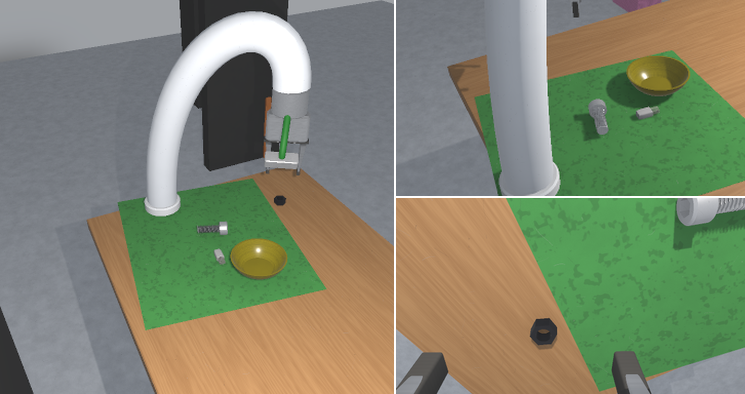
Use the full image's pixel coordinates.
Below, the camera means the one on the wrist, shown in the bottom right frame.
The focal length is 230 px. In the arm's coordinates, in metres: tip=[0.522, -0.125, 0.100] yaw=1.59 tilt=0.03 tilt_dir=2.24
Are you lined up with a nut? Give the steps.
Nut: at (543, 337)
Where the gripper would land: (543, 243)
Error right in the picture: about -0.003 m
Error up in the picture: about -0.107 m
Picture right, in the arm's axes = (cos(yaw), sin(yaw)) = (cos(1.59), sin(1.59)) = (-0.019, 1.000)
Picture up, in the arm's axes = (-sin(yaw), cos(yaw)) = (-1.000, -0.019)
Move = error right * picture right + error up * picture up = -0.003 * (-0.019, 1.000) + (-0.107) * (-1.000, -0.019) = (0.107, -0.001) m
New position = tip + move = (0.522, -0.125) + (0.107, -0.001) = (0.629, -0.126) m
Length of the move = sqrt(0.107^2 + (-0.001)^2) = 0.107 m
Lined up (within 0.02 m)? 0.107 >= 0.02, so no
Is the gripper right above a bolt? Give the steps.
Bolt: at (722, 201)
Where the gripper would land: (543, 243)
Error right in the picture: about 0.144 m
Error up in the picture: about 0.039 m
Picture right, in the arm's axes = (cos(yaw), sin(yaw)) = (cos(1.59), sin(1.59)) = (-0.019, 1.000)
Picture up, in the arm's axes = (-sin(yaw), cos(yaw)) = (-1.000, -0.019)
Move = error right * picture right + error up * picture up = 0.144 * (-0.019, 1.000) + 0.039 * (-1.000, -0.019) = (-0.042, 0.143) m
New position = tip + move = (0.522, -0.125) + (-0.042, 0.143) = (0.480, 0.018) m
Length of the move = sqrt((-0.042)^2 + 0.143^2) = 0.149 m
Lined up (within 0.02 m)? 0.149 >= 0.02, so no
